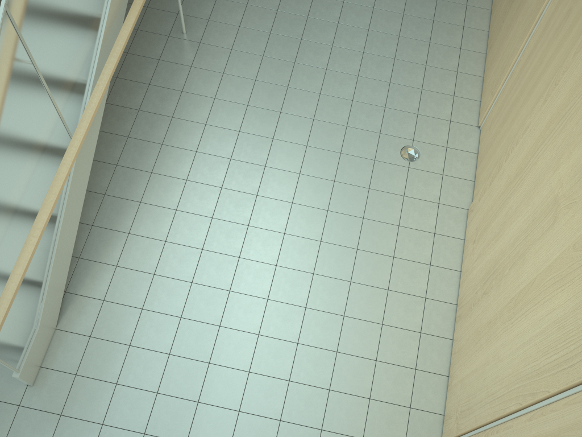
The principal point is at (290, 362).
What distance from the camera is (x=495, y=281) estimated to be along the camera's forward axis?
331cm

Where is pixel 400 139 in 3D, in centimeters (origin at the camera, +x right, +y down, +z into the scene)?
(104, -212, 458)

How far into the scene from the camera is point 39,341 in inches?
143

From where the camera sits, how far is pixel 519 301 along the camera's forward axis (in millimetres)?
2849

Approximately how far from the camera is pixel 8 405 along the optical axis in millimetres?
3622

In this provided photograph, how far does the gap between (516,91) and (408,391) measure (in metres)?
2.53

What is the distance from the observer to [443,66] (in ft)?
16.0

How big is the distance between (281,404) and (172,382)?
0.86 metres

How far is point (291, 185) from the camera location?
4357 millimetres

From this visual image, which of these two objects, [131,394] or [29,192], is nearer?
[29,192]

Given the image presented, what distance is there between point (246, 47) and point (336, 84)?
39.2 inches

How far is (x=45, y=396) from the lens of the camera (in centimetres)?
366

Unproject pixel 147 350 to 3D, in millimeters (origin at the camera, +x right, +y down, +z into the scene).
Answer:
(-1133, -102, 3811)

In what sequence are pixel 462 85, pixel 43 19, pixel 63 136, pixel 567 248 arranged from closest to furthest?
pixel 567 248
pixel 43 19
pixel 63 136
pixel 462 85

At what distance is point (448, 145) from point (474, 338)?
2.21 metres

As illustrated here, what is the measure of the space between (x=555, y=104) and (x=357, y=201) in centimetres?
172

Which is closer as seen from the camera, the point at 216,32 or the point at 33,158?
the point at 33,158

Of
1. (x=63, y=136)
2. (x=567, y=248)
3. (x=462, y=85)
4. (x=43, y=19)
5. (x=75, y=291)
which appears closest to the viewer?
(x=567, y=248)

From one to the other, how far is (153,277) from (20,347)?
1.14m

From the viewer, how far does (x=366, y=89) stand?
4751 mm

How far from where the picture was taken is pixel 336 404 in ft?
12.3

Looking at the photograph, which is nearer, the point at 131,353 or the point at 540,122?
the point at 540,122

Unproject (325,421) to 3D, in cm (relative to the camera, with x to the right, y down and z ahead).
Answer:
(26, 45, 371)
